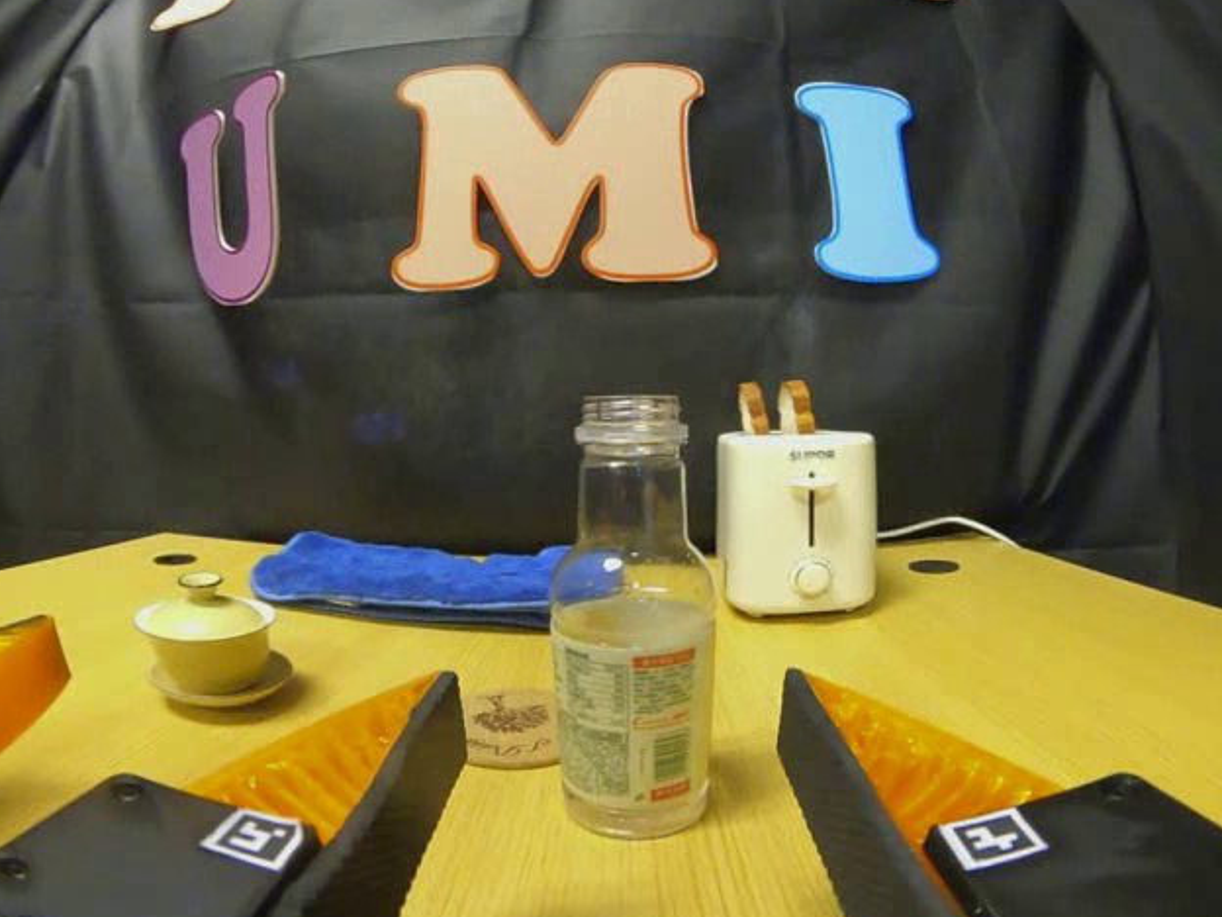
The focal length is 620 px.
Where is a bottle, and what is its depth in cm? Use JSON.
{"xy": [631, 586], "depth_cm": 21.5}
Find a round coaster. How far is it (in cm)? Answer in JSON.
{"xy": [510, 718], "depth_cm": 33.2}
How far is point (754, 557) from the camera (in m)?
0.517
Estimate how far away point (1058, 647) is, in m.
0.365
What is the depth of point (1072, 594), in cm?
47.4
